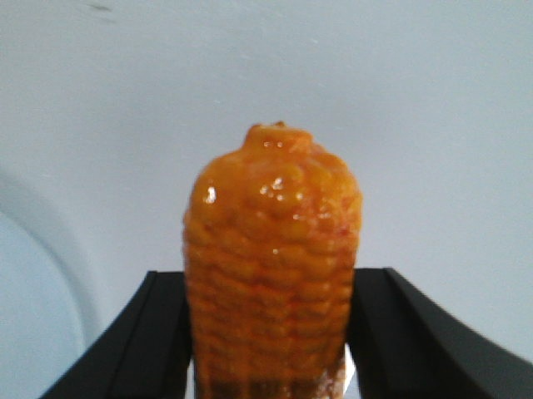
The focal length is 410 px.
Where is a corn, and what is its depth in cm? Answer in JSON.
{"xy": [272, 218], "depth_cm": 8.5}
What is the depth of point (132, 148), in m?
0.227
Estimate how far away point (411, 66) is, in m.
0.222
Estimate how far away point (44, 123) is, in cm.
22.8
